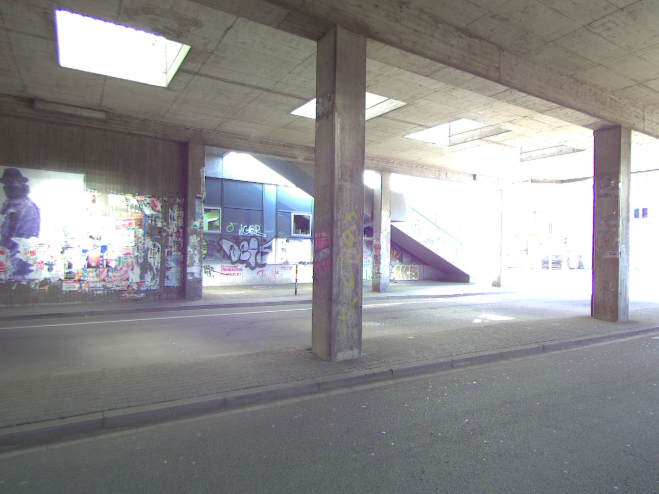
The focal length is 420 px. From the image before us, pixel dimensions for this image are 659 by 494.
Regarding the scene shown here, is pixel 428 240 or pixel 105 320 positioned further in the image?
pixel 428 240

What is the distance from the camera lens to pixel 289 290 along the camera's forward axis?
47.9ft

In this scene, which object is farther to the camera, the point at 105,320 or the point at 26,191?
the point at 26,191

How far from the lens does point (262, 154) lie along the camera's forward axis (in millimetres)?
14013

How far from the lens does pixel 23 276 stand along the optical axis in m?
10.4

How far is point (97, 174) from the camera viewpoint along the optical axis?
11.2m

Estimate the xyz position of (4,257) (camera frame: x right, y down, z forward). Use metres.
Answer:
(-7.89, 0.26, 10.20)

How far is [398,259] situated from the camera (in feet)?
69.4

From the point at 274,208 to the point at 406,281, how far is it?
664 cm

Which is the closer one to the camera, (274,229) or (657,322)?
(657,322)

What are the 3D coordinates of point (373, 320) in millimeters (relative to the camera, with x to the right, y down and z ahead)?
(926, 1492, 8797)

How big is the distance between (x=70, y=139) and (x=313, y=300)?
9.07 meters

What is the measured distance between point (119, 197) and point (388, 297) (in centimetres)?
856

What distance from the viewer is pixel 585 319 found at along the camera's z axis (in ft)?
28.2

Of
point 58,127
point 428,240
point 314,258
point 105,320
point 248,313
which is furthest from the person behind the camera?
point 428,240

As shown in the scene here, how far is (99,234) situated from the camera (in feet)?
37.0

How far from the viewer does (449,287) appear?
17216 mm

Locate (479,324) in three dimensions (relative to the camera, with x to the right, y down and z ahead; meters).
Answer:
(2.83, 1.40, 7.88)

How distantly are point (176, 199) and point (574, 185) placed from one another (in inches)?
1937

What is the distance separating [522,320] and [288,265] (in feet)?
36.7

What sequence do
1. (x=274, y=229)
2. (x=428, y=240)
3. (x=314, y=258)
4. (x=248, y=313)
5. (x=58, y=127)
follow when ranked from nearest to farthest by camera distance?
(x=314, y=258), (x=248, y=313), (x=58, y=127), (x=274, y=229), (x=428, y=240)

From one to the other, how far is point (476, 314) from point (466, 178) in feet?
33.2

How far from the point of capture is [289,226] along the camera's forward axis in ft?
59.1
